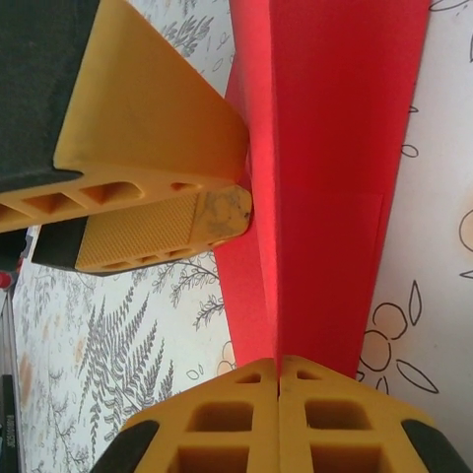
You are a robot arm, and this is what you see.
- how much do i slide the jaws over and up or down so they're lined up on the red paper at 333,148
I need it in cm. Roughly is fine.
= right 1 and up 5
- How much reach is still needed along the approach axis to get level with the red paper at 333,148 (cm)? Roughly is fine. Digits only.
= 3
